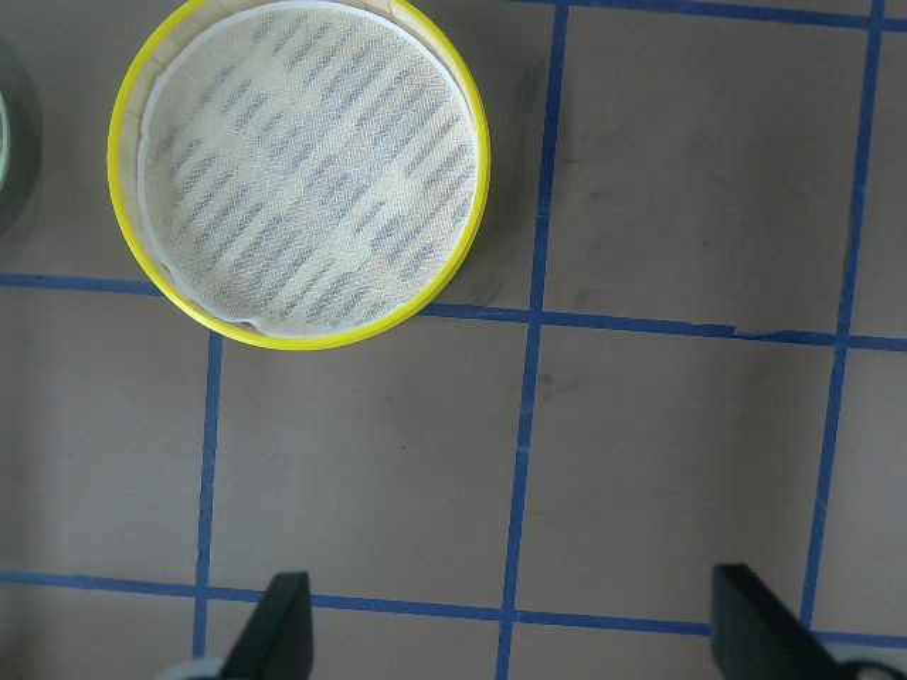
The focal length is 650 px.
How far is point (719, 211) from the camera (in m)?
0.495
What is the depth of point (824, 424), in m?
0.508
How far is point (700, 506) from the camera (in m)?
0.513
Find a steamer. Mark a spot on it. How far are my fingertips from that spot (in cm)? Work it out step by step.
Where the fingertips would meet: at (506, 581), depth ≈ 16.0 cm
Steamer: at (299, 174), depth ≈ 40.8 cm
Forward = object depth - fingertip depth = 40.8 - 16.0 = 24.8 cm
Right of the fingertips ≈ -11.2 cm
Down from the fingertips ≈ -16.0 cm
Total distance = √(forward² + right² + down²) = √(24.8² + (-11.2)² + (-16.0)²) = 31.6 cm
